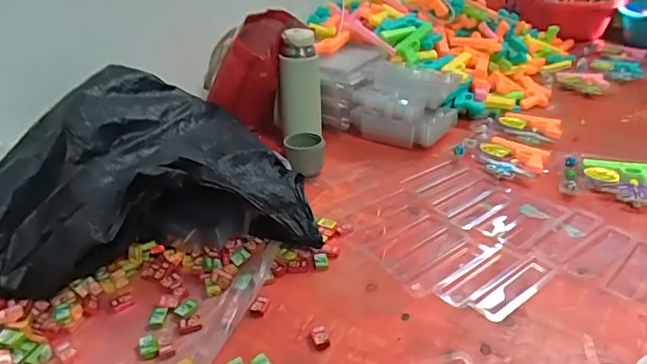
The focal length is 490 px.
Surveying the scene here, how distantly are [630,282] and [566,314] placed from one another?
104 mm

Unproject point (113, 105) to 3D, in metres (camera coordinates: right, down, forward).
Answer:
(-0.296, -0.108, 0.718)

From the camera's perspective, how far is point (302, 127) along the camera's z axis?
0.948 metres

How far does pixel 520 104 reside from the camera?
998 mm

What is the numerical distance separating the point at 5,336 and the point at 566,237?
689mm

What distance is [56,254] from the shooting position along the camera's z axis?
0.536 meters

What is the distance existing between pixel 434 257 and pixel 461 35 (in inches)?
26.29

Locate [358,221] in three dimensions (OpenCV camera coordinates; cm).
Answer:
(5.1, 5.9, 70.5)

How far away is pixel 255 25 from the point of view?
86.0 centimetres

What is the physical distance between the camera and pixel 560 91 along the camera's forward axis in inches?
42.10

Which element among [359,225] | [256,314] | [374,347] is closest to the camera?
[374,347]

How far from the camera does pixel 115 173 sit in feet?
2.095

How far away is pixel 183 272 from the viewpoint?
0.639 m

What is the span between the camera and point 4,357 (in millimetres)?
508

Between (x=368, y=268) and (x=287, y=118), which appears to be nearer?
(x=368, y=268)

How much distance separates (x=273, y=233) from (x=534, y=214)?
1.243ft

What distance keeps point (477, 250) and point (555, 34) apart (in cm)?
92.9

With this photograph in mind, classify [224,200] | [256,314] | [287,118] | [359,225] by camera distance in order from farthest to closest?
[287,118]
[359,225]
[224,200]
[256,314]

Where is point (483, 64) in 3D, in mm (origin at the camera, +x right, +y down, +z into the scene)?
(341, -249, 1028)

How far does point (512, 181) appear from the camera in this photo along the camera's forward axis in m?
0.770

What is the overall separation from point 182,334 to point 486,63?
825 mm

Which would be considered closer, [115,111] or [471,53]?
[115,111]

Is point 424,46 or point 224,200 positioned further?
point 424,46
